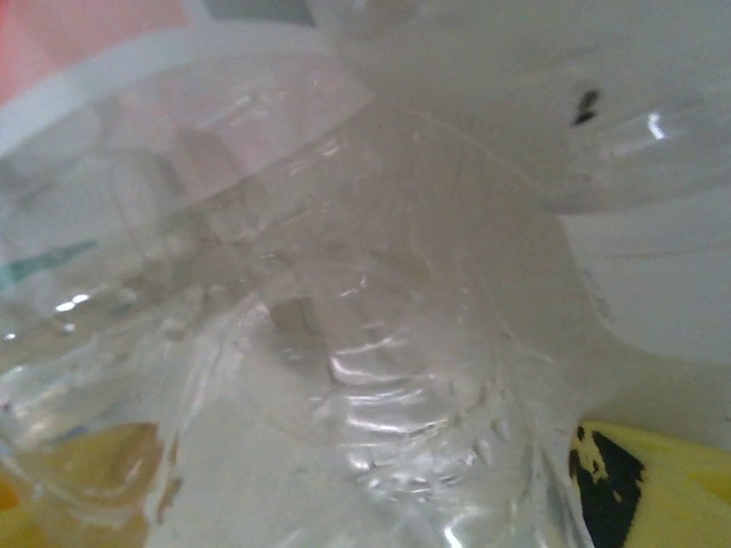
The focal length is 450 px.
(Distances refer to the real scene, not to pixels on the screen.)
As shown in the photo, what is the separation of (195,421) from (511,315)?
0.091 metres

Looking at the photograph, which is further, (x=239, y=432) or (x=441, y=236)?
(x=239, y=432)

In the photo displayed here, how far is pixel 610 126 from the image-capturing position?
0.073m

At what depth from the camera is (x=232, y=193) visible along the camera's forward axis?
99mm

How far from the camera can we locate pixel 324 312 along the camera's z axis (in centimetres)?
10.1

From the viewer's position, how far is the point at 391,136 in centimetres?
8.4

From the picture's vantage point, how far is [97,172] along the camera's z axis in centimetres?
10.7

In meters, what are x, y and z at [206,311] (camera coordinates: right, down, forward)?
(-0.038, 0.009, 0.112)

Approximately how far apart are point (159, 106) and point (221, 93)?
0.053 ft

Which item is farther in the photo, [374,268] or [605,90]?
[374,268]

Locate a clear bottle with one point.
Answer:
(366, 343)

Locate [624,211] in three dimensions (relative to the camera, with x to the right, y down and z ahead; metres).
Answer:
(0.045, -0.011, 0.076)

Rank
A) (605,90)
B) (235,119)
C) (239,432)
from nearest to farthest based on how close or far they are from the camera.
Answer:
(605,90)
(235,119)
(239,432)

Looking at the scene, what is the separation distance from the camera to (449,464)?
0.104 metres

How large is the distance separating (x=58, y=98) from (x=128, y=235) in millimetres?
34

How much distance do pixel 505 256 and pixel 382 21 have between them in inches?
1.88

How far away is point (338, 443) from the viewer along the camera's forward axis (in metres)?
0.112

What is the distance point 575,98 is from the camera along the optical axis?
0.239 ft
